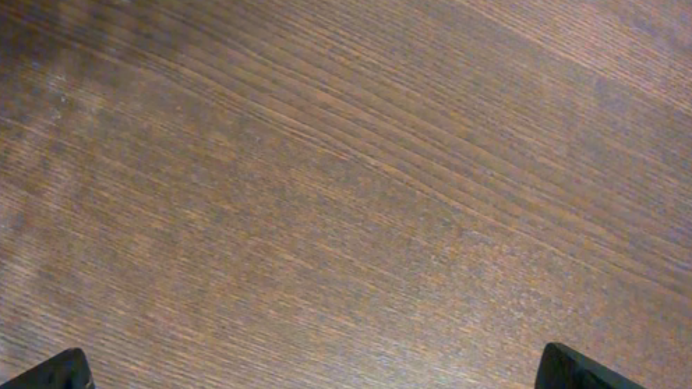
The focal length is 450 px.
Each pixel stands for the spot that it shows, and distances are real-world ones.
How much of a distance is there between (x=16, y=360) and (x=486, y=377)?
0.22m

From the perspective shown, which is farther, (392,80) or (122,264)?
(392,80)

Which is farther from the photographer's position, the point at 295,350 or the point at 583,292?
the point at 583,292

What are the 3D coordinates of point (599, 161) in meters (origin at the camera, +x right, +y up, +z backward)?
(0.140, 0.018, -0.259)

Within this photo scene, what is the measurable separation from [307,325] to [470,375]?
0.09 metres

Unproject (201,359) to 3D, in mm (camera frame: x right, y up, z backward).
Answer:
(-67, -76, -202)

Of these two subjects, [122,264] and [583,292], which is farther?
[583,292]

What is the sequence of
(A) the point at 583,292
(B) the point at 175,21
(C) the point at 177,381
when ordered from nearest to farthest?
1. (C) the point at 177,381
2. (B) the point at 175,21
3. (A) the point at 583,292

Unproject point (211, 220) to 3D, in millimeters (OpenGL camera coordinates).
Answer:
(-64, -13, -211)

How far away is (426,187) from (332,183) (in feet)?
0.16

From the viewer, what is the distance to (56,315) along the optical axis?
7.54 inches

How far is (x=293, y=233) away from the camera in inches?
8.61

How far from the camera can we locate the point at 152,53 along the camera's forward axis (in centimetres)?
21.6

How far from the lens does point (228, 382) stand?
0.667ft

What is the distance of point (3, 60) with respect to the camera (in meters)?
0.20

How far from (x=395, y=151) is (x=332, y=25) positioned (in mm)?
73

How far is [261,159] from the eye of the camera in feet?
0.72

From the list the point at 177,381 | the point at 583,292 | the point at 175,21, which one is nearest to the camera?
the point at 177,381

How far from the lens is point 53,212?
0.20m

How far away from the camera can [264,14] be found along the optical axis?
23.0cm

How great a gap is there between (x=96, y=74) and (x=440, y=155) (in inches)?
6.82

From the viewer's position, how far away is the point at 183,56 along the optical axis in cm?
21.9

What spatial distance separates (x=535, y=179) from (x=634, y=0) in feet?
0.42
